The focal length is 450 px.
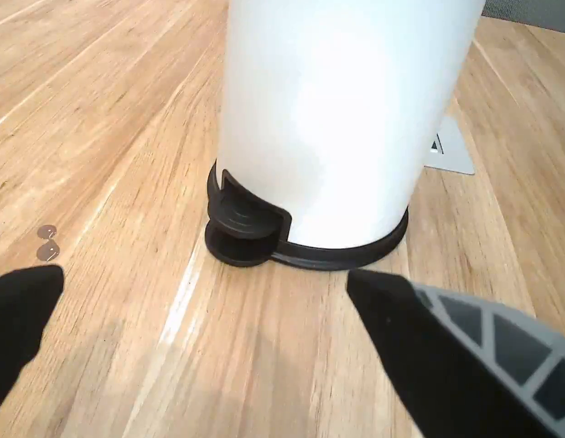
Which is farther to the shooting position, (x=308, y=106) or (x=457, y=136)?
(x=457, y=136)

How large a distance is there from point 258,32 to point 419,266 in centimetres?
23.0

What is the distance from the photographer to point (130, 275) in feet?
1.06

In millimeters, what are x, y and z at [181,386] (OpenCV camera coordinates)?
(-59, 104, 273)

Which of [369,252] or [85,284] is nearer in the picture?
[85,284]

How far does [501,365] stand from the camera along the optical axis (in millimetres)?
73

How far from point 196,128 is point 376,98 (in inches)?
10.32

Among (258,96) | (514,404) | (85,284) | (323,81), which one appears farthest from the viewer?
(85,284)

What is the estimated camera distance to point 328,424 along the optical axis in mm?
273

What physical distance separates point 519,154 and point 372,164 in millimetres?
319

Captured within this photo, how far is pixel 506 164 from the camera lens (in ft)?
1.67

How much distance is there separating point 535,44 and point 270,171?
2.644ft

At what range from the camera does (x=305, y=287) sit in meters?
0.34

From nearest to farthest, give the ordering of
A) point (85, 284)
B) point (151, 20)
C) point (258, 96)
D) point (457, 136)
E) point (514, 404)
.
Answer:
point (514, 404)
point (258, 96)
point (85, 284)
point (457, 136)
point (151, 20)

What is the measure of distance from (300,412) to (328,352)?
47 millimetres

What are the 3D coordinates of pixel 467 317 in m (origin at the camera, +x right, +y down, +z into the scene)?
(0.034, 0.018, 0.086)

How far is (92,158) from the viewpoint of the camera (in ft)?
1.35

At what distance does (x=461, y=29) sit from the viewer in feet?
0.81

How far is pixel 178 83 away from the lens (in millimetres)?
545

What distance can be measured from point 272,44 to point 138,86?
33.1 cm

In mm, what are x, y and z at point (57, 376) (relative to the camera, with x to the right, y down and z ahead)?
(-135, 101, 260)

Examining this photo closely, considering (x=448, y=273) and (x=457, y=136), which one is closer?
(x=448, y=273)

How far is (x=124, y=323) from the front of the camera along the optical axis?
0.969 ft
